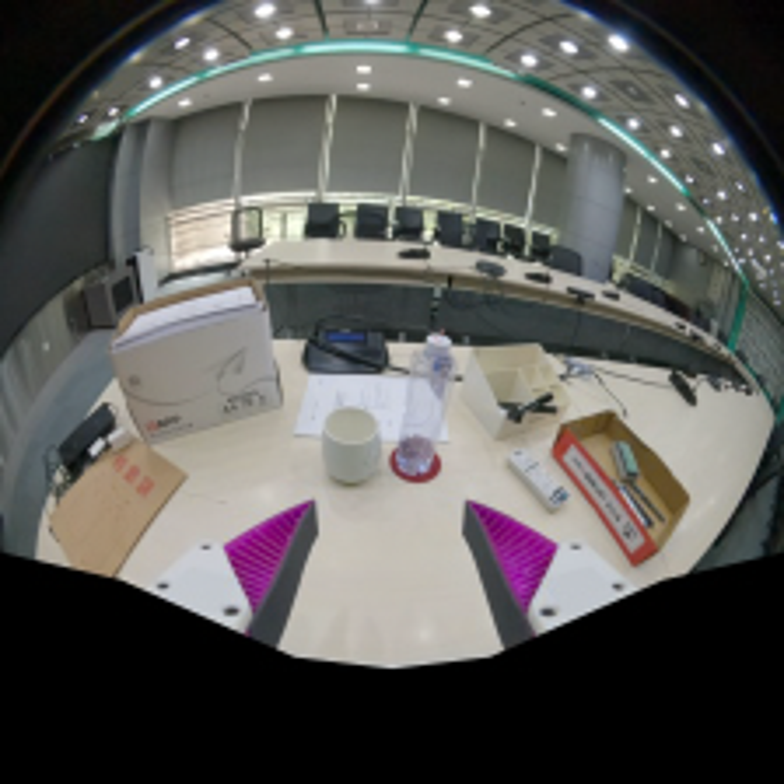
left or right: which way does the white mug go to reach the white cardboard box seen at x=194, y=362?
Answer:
Left.
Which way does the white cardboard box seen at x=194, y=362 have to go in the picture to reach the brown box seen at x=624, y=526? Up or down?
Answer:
Down.
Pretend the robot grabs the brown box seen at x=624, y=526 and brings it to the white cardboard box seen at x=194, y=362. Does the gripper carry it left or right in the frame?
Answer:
Left.
